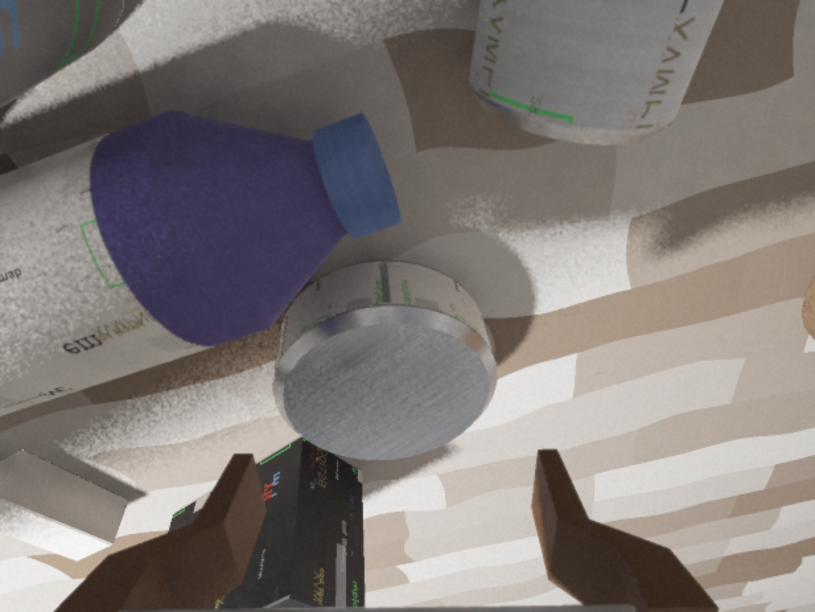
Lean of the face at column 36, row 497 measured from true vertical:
0 deg
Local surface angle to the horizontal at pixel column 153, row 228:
30 deg
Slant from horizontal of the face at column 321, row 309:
90 deg
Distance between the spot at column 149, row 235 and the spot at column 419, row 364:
10 centimetres
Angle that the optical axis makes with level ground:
51 deg
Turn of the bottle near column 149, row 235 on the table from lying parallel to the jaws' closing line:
16 deg
